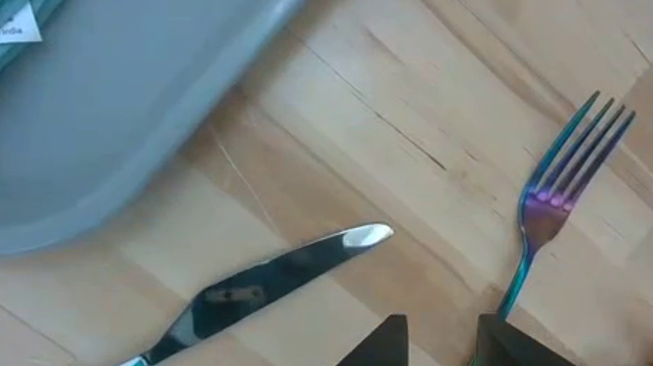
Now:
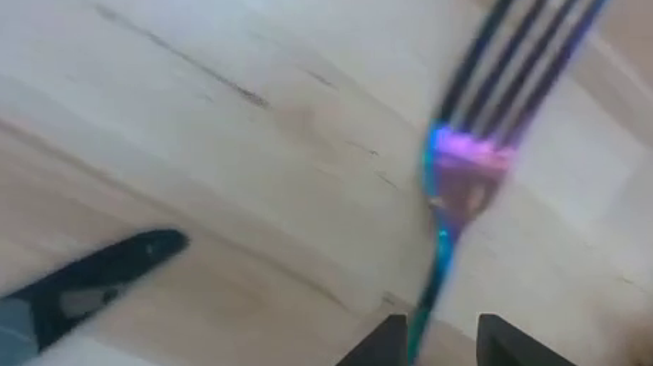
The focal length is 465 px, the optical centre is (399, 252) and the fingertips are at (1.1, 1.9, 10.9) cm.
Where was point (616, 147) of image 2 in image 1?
[639, 214]
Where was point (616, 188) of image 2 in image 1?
[639, 240]
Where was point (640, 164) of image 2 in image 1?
out of view
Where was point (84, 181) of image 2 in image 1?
[351, 195]
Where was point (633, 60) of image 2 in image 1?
[650, 163]
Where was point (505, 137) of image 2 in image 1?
[568, 197]
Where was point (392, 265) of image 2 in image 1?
[495, 266]
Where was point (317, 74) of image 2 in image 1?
[470, 154]
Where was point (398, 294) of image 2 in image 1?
[497, 285]
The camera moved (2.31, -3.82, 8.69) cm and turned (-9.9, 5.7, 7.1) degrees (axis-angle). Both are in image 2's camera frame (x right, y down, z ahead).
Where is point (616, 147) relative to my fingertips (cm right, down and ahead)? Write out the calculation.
Match in image 1: (639, 214)
Lens distortion: small
With the camera's turn undone = (639, 214) rotated by (9.9, -5.7, -7.1) degrees = (579, 108)
Shift in y = 108 − 147 = -39 px
Pixels from centre = 108 − 252 = -144 px
Depth = (focal length × move down − pixels from centre × move ahead) ÷ shift = (465 × (-3.82) − (-144) × 8.69) ÷ (-39) = (-1776.3 − (-1251.36)) ÷ (-39) = -524.94 ÷ (-39) = 13.5 cm
Right of the camera = (x − centre x) × depth ÷ focal length = (616 − 399) × 13.5 ÷ 465 = 6.3 cm
Down from the camera = (y − centre y) × depth ÷ focal length = (147 − 252) × 13.5 ÷ 465 = -3.0 cm
From the fingertips = (right, down, depth) − fingertips = (6.3, -3.0, 13.5) − (1.1, 1.9, 10.9) = (5.2, -4.9, 2.6) cm
Between the fingers? no
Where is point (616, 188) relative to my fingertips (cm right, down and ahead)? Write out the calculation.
Match in image 1: (639, 240)
Lens distortion: small
With the camera's turn undone = (639, 240) rotated by (9.9, -5.7, -7.1) degrees = (580, 134)
Shift in y = 134 − 188 = -54 px
Pixels from centre = 134 − 252 = -118 px
Depth = (focal length × move down − pixels from centre × move ahead) ÷ shift = (465 × (-3.82) − (-118) × 8.69) ÷ (-54) = (-1776.3 − (-1025.42)) ÷ (-54) = -750.88 ÷ (-54) = 13.9 cm
Right of the camera = (x − centre x) × depth ÷ focal length = (616 − 399) × 13.9 ÷ 465 = 6.5 cm
Down from the camera = (y − centre y) × depth ÷ focal length = (188 − 252) × 13.9 ÷ 465 = -1.9 cm
From the fingertips = (right, down, depth) − fingertips = (6.5, -1.9, 13.9) − (1.1, 1.9, 10.9) = (5.4, -3.8, 3.0) cm
Between the fingers? no
